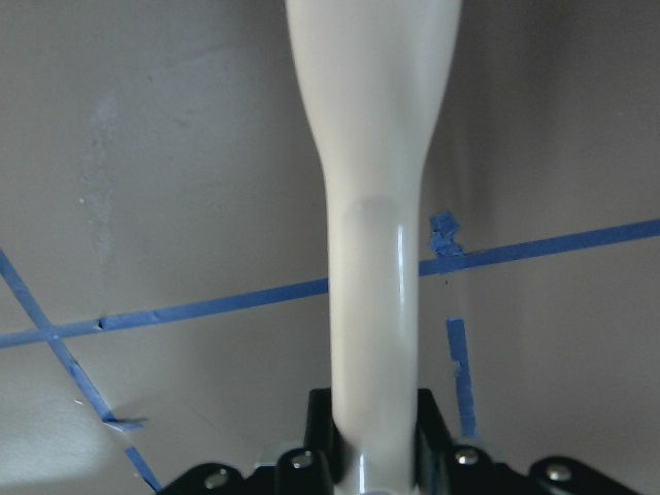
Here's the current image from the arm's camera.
camera range to point (46,35): 20.7 centimetres
point (329,470) / point (201,154) distance: 16.5 centimetres
point (329,470) z-depth: 11.8 centimetres
